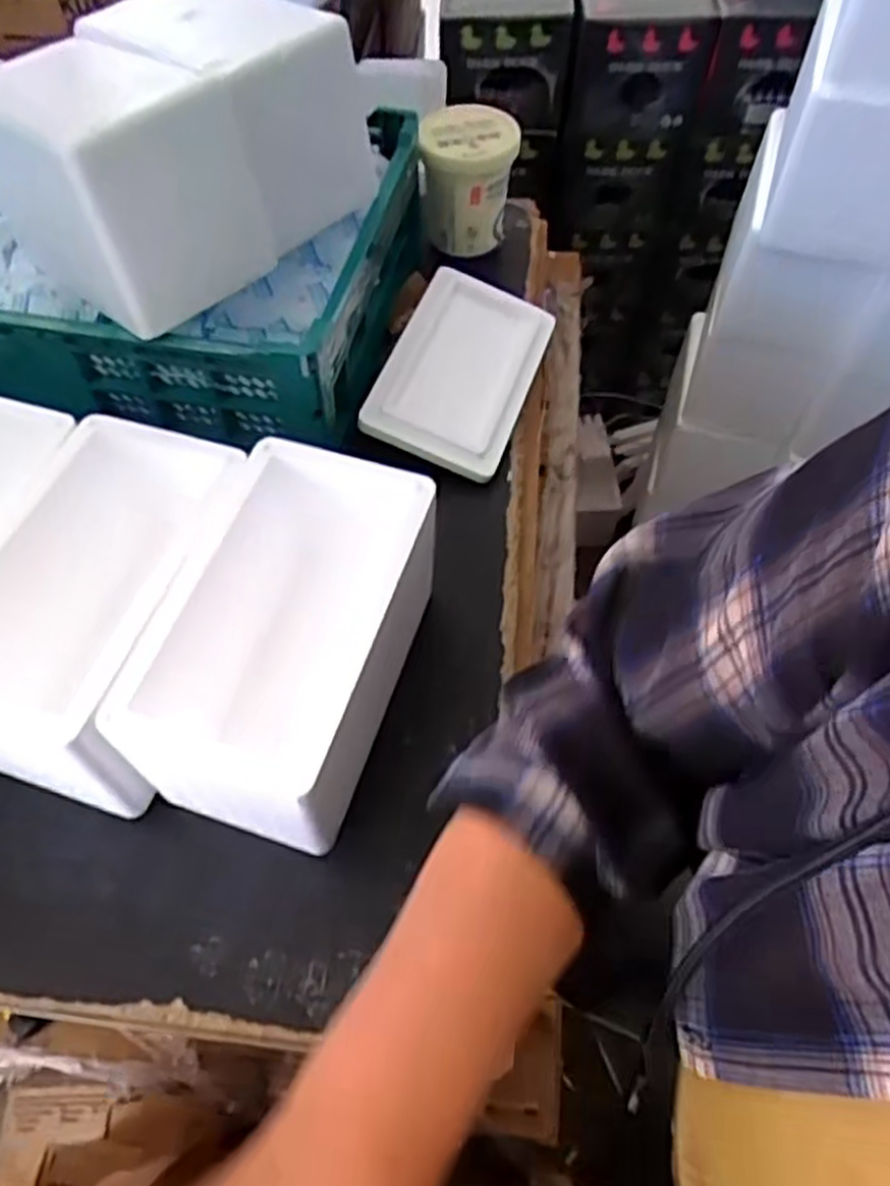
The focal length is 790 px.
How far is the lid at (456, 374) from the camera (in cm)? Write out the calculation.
Opposite edges: (496, 288), (420, 459)
Real size: about 19.9 cm
Size in pixels = sqrt((496 - 420)^2 + (459 - 288)^2) = 187 px
Distance = focal length * real size / size in pixels = 790 * 19.9 / 187 = 84.1 cm
